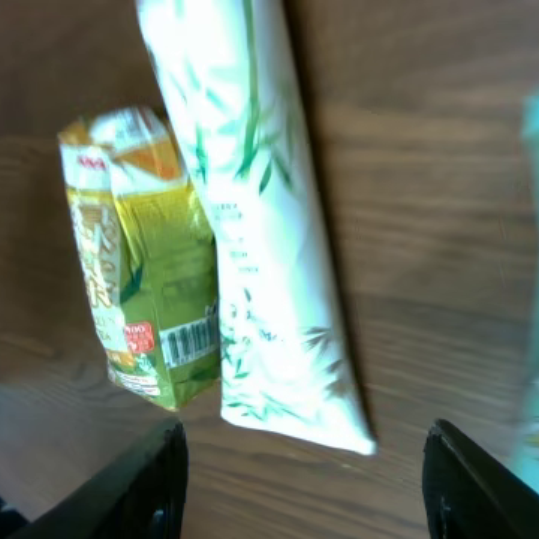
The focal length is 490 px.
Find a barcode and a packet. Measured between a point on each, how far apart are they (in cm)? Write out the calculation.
Barcode: pixel (192, 339), depth ≈ 23.1 cm
Packet: pixel (142, 229), depth ≈ 21.4 cm
Gap across the image ≈ 5.4 cm
Depth gap = 23.1 − 21.4 = 1.7 cm
Straight-line distance = √(gap across the image² + depth gap²) = √(5.4² + 1.7²) = 5.7 cm
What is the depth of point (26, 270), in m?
0.37
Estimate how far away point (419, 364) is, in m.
0.19
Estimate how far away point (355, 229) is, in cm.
18.9
